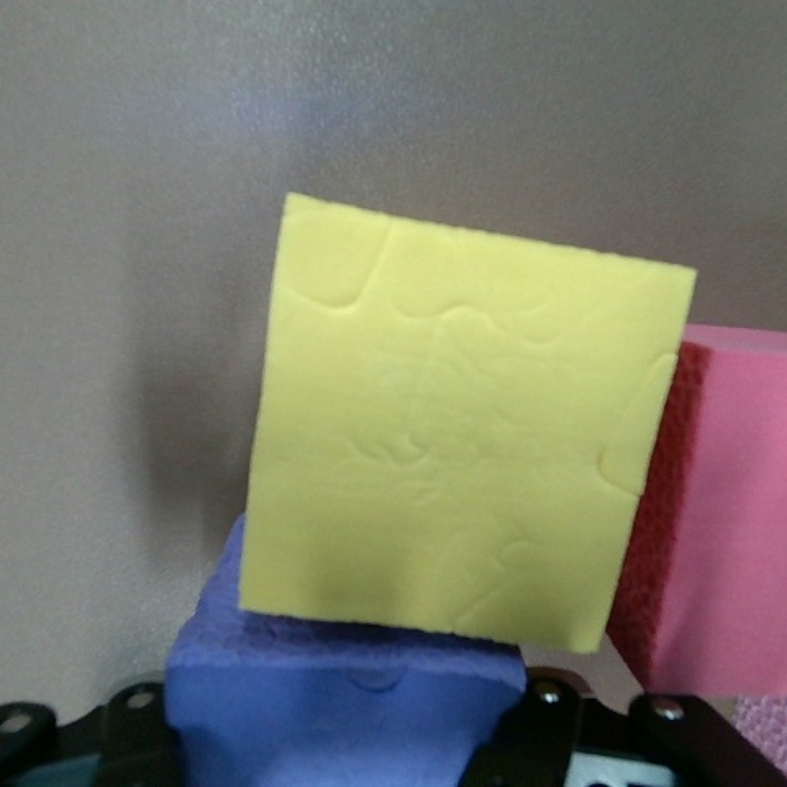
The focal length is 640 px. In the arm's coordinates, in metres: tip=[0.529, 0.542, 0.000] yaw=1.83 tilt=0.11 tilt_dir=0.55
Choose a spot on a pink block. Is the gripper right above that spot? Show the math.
Pink block: pixel (771, 581)
Spot straight below the gripper: (355, 623)
Error right in the picture ≈ 0.069 m
Error up in the picture ≈ 0.043 m
Picture right, in the arm's axes = (cos(yaw), sin(yaw)) = (cos(1.83), sin(1.83)) = (-0.256, 0.967)
Picture up, in the arm's axes = (-sin(yaw), cos(yaw)) = (-0.967, -0.256)
Move = error right × picture right + error up × picture up = 0.069 × (-0.256, 0.967) + 0.043 × (-0.967, -0.256) = (-0.059, 0.056) m
New position = tip + move = (0.529, 0.542) + (-0.059, 0.056) = (0.470, 0.598) m
Length of the move = √((-0.059)² + 0.056²) = 0.081 m
Lined up (within 0.02 m)? 0.081 ≥ 0.02, so no
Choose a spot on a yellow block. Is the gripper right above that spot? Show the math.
Yellow block: pixel (464, 381)
Spot straight below the gripper: (355, 623)
Error right in the picture ≈ 0.018 m
Error up in the picture ≈ 0.078 m
Picture right, in the arm's axes = (cos(yaw), sin(yaw)) = (cos(1.83), sin(1.83)) = (-0.256, 0.967)
Picture up, in the arm's axes = (-sin(yaw), cos(yaw)) = (-0.967, -0.256)
Move = error right × picture right + error up × picture up = 0.018 × (-0.256, 0.967) + 0.078 × (-0.967, -0.256) = (-0.080, -0.003) m
New position = tip + move = (0.529, 0.542) + (-0.080, -0.003) = (0.449, 0.539) m
Length of the move = √((-0.080)² + (-0.003)²) = 0.080 m
Lined up (within 0.02 m)? 0.080 ≥ 0.02, so no
